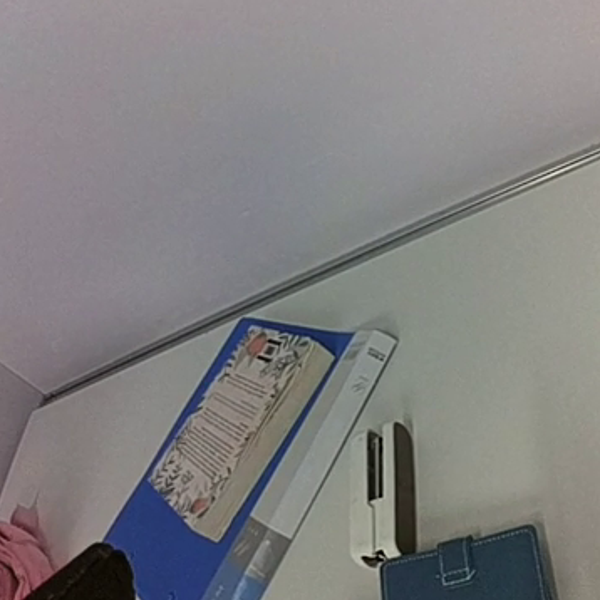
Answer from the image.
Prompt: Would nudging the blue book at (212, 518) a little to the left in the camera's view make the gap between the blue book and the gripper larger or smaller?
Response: larger

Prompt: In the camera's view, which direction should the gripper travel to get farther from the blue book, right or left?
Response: right

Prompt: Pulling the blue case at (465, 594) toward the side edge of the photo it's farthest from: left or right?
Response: left

